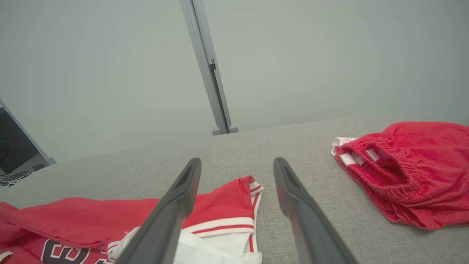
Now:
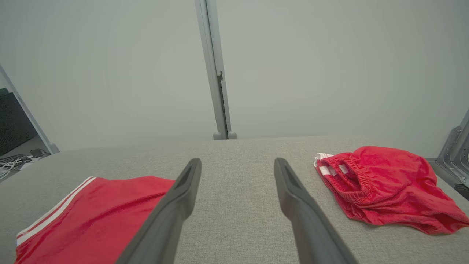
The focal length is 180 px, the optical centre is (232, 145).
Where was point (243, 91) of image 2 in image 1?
[240, 79]
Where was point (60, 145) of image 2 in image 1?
[57, 157]
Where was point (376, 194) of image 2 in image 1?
[430, 186]
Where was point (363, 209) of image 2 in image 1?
[412, 209]
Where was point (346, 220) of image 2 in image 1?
[388, 226]
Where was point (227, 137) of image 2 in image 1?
[227, 132]
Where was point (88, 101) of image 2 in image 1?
[77, 108]
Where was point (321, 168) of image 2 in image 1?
[342, 156]
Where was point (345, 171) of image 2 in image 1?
[375, 158]
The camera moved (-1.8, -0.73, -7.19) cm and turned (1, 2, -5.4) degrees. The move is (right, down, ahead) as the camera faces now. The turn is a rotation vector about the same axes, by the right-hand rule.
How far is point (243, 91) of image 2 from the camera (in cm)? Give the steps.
In image 1: (240, 79)
Lens distortion: small
With the camera's turn undone = (240, 79) rotated by (-1, -2, 5.4) degrees = (240, 83)
Disparity in y = 83 − 91 = -8 px, too small to triangulate
Estimated depth ≈ 75.5 cm
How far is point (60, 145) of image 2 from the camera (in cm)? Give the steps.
In image 1: (57, 157)
Lens distortion: small
With the camera's turn undone = (57, 157) rotated by (-1, -2, 5.4) degrees = (44, 143)
Disparity in x = 44 − 60 = -16 px
Pixels from centre = 44 − 232 = -188 px
Depth = (focal length × move right − pixels from centre × move ahead) ÷ disparity = (180 × (-1.8) − (-188) × (-7.19)) ÷ (-16) = (-324 − 1351.72) ÷ (-16) = -1675.72 ÷ (-16) = 104.7 cm
